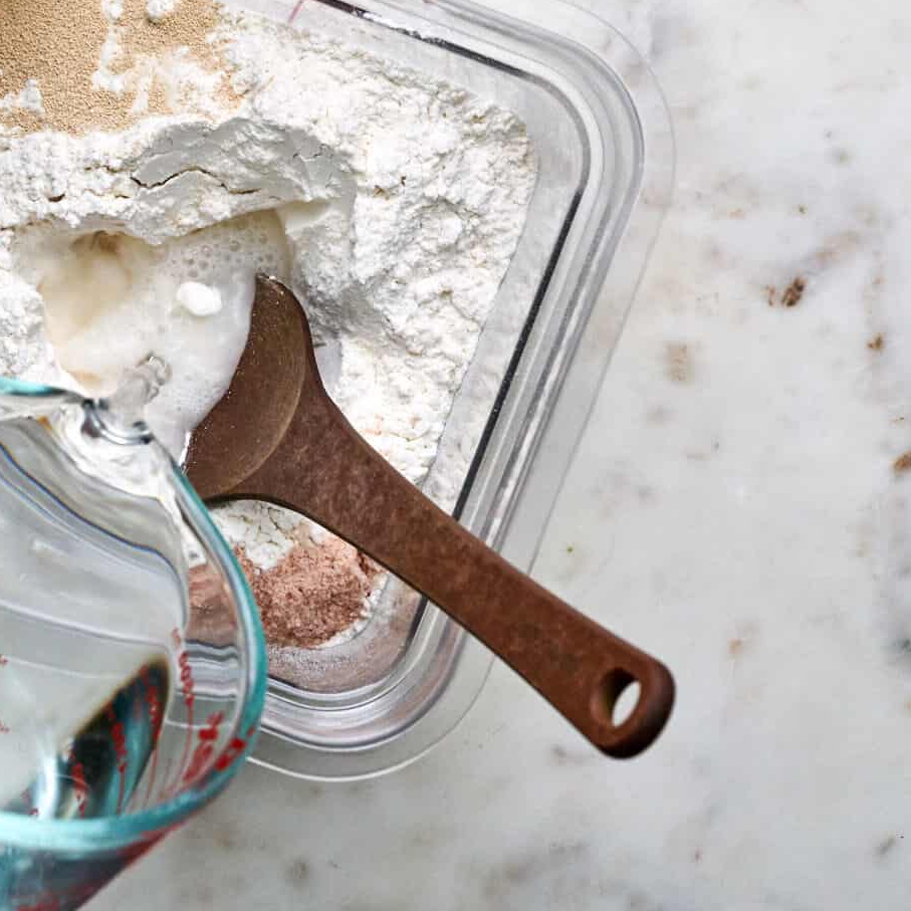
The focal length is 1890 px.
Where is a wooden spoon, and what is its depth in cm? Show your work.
Position in the image: (407, 528)
Endpoints: (229, 380), (656, 734)
Size in the image = √((656 - 229)² + (734 - 380)²) = 555 px
Real size ≈ 14.2 cm
Depth = focal length · real size / size in the image = 1890 · 14.2 / 555 = 48.4 cm
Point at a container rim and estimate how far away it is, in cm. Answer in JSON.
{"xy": [405, 6], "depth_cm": 53.6}
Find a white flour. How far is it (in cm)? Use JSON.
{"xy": [285, 155], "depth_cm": 51.8}
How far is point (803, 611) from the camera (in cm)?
59.0
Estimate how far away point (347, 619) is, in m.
0.540
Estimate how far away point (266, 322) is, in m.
0.530
